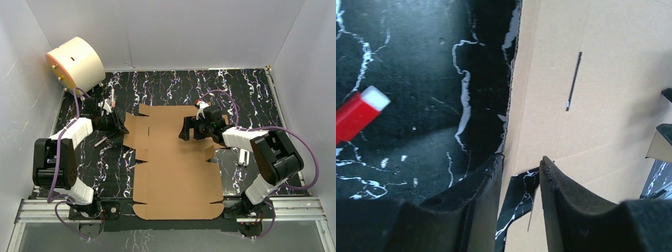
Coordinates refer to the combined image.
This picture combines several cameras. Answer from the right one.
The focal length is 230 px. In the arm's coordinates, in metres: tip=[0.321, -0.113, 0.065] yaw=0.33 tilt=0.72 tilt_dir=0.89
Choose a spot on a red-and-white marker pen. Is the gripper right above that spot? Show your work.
Red-and-white marker pen: at (344, 123)
Where the gripper would land: (484, 126)
Offset right in the picture ~ -0.085 m
Offset up in the picture ~ 0.033 m
Picture right, in the arm's axes = (cos(yaw), sin(yaw)) = (cos(0.33), sin(0.33)) = (0.946, 0.324)
Picture up, in the arm's axes = (-sin(yaw), cos(yaw)) = (-0.324, 0.946)
Move = offset right * picture right + offset up * picture up = -0.085 * (0.946, 0.324) + 0.033 * (-0.324, 0.946) = (-0.091, 0.004) m
New position = tip + move = (0.321, -0.113) + (-0.091, 0.004) = (0.230, -0.109) m
Length of the move = sqrt((-0.091)**2 + 0.004**2) = 0.091 m
Lined up (within 0.02 m)? 0.091 >= 0.02, so no
